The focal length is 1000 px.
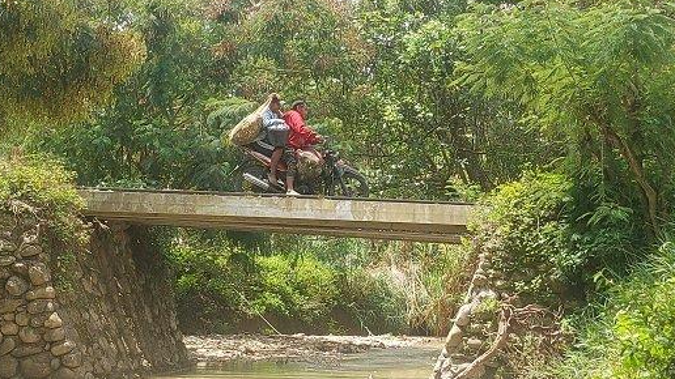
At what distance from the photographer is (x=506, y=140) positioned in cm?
2124

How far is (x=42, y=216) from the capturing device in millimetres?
13227

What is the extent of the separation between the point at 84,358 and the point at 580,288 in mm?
6349

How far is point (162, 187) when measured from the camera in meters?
19.2

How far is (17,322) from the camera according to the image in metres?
12.7

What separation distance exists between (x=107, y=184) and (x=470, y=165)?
8.09 meters

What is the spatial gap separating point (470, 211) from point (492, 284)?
1172mm

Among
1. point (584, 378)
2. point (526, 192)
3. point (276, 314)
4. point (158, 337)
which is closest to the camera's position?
point (584, 378)

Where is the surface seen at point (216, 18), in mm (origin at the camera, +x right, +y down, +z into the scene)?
(-2429, -3427, 20080)

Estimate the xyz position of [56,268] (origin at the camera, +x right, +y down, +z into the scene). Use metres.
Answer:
(-3.74, 1.05, 13.31)

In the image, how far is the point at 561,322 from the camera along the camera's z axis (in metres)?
10.4

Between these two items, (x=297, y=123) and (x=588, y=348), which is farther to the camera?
(x=297, y=123)

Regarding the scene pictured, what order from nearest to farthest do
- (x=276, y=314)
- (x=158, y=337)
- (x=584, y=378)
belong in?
(x=584, y=378)
(x=158, y=337)
(x=276, y=314)

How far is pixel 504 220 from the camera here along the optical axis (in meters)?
11.3

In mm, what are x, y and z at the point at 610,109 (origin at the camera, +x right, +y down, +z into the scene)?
(2835, -837, 10487)

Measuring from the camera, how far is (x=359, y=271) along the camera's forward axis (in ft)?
82.6

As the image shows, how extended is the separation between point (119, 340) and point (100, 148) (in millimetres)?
5083

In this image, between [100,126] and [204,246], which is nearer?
[100,126]

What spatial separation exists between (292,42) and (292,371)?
727 centimetres

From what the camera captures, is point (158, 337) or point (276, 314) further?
point (276, 314)

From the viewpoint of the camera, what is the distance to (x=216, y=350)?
61.8 feet

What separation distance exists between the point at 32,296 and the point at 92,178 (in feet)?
21.1

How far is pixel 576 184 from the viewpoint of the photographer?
1127 cm
